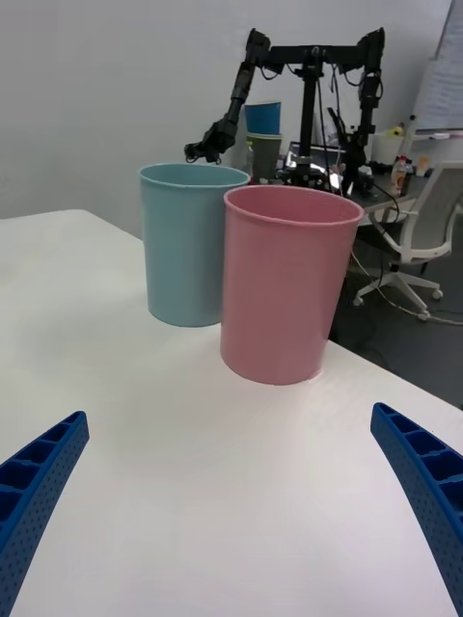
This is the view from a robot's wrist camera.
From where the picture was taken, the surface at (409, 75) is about 121 inches away.
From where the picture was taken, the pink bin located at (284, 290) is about 17 inches away.
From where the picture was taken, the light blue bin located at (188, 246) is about 21 inches away.
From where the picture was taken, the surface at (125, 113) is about 62 inches away.
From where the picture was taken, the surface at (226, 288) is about 19 inches away.
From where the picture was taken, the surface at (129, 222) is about 71 inches away.
